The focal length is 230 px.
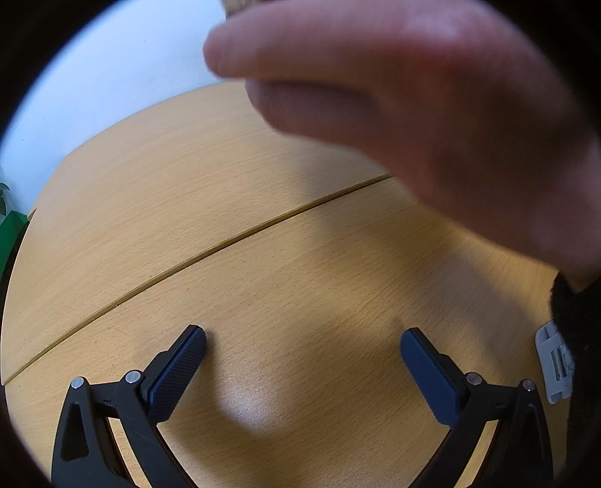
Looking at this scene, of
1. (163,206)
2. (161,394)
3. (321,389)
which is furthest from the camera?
(163,206)

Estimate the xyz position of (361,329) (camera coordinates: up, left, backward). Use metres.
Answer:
(-0.038, -0.032, -0.119)

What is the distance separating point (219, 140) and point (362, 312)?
0.26 m

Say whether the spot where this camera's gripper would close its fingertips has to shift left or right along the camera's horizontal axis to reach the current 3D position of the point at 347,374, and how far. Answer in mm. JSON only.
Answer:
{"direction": "right", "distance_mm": 23}

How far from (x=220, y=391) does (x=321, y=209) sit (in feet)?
0.46

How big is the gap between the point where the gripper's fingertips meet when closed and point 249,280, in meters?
0.04

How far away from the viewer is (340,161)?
0.21 meters

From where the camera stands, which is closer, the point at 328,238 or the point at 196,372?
the point at 196,372

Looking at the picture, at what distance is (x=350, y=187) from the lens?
0.624 ft

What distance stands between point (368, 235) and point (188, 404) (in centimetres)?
15.5

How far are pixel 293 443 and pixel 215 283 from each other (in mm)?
101

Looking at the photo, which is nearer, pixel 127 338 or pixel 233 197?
pixel 127 338

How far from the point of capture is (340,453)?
8.0 cm

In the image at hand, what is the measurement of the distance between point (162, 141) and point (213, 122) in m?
0.09

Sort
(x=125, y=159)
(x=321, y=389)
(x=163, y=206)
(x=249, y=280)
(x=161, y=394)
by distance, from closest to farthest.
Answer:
(x=161, y=394), (x=321, y=389), (x=249, y=280), (x=163, y=206), (x=125, y=159)

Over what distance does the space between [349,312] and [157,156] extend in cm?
29.7

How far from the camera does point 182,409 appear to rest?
9.0 centimetres

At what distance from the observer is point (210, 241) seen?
6.05 inches

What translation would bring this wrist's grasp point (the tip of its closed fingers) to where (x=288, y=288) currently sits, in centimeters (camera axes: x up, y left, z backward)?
(1.8, 0.8, -0.3)

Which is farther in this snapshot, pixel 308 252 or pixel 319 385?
pixel 308 252

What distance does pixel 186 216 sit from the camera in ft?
0.56

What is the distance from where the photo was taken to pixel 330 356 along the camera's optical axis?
0.362ft

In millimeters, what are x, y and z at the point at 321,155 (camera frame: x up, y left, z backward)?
(107, -20, -221)

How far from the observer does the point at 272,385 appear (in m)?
0.10

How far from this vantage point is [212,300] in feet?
0.42

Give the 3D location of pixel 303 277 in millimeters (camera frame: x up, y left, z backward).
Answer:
(-11, -1, -138)

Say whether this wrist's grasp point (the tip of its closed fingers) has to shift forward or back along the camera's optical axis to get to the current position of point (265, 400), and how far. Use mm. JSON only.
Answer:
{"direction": "back", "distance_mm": 34}
